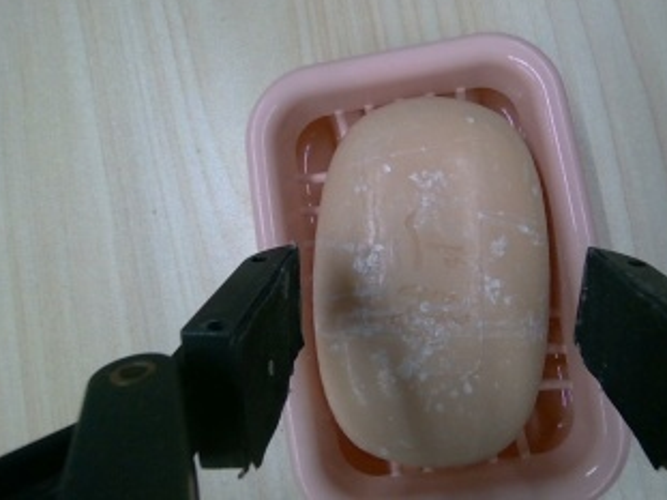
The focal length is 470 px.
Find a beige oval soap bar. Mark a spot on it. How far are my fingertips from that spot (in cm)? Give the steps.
Where the fingertips would meet: pixel (430, 269), depth ≈ 11.2 cm
Beige oval soap bar: pixel (430, 271), depth ≈ 10.6 cm
Ahead = object depth − fingertip depth = 10.6 − 11.2 = -0.6 cm
Right of the fingertips ≈ -0.1 cm
Down from the fingertips ≈ 0.0 cm
Straight-line distance = √(ahead² + right² + down²) = √((-0.6)² + (-0.1)² + 0.0²) = 0.6 cm
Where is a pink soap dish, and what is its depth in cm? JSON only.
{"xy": [562, 460], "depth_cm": 11.7}
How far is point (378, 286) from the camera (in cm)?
10.7
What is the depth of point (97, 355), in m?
0.158
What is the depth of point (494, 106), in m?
0.127
